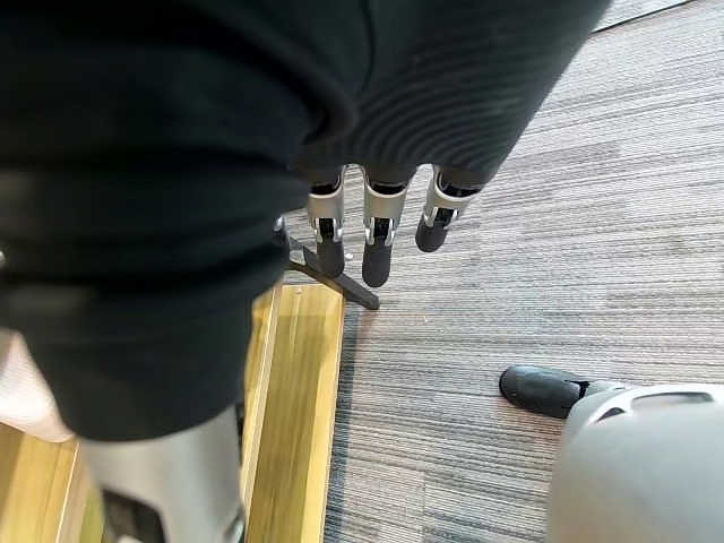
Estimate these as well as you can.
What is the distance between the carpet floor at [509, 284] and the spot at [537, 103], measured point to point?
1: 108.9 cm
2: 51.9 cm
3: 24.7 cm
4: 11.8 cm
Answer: 2
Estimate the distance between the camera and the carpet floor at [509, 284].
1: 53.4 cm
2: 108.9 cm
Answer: 1
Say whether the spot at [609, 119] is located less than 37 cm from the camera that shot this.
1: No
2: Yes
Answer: 1
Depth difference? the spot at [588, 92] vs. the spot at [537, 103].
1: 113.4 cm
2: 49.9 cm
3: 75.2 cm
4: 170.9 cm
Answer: 2
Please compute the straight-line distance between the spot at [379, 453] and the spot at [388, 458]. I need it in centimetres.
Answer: 1.7 cm.
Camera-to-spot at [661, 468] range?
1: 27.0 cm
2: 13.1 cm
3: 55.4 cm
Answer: 2
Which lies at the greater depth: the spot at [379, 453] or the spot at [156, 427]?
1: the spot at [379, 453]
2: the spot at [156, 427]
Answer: 1
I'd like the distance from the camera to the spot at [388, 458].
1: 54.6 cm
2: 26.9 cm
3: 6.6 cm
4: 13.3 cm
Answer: 1
